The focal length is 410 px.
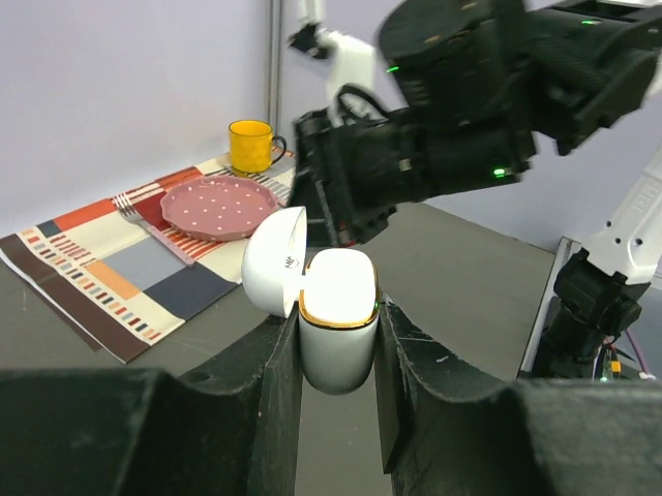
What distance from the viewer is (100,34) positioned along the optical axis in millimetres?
625

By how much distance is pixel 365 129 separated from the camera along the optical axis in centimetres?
27.8

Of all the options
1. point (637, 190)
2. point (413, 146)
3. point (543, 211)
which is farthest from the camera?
point (543, 211)

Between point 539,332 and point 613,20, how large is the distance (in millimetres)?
448

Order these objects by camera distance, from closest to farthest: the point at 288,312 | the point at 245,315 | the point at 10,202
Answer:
1. the point at 288,312
2. the point at 245,315
3. the point at 10,202

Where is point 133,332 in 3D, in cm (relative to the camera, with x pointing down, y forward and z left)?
(10.2, 49.2, 24.8)

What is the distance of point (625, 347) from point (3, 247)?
90.1 centimetres

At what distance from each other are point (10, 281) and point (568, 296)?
717mm

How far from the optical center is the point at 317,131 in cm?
27.0

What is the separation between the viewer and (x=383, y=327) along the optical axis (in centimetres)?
11.0

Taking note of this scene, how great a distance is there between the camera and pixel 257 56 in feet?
3.02

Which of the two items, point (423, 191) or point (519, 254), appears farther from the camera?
point (519, 254)

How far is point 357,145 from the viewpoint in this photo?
275mm

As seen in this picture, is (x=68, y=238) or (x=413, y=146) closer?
(x=413, y=146)

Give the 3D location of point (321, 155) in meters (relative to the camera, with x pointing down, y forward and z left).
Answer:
(-0.065, 0.281, 0.011)

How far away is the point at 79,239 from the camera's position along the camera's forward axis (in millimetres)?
614

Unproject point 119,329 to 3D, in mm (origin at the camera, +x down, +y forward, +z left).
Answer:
(99, 493, 267)

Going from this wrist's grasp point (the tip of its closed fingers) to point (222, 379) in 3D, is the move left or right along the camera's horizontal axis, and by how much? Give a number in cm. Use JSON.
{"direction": "left", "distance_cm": 2.1}

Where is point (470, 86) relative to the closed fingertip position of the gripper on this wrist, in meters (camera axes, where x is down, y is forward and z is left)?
(-0.100, 0.050, -0.065)

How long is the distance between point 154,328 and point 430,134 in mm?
420

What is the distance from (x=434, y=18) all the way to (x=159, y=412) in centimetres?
20.5

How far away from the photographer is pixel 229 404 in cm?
4.7

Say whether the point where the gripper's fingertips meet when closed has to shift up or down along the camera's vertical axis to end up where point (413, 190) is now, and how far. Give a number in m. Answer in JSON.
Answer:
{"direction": "up", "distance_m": 0.057}

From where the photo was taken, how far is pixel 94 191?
717mm

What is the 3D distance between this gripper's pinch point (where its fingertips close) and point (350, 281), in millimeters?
33

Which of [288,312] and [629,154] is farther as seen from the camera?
[629,154]

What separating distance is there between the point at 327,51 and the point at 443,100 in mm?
108
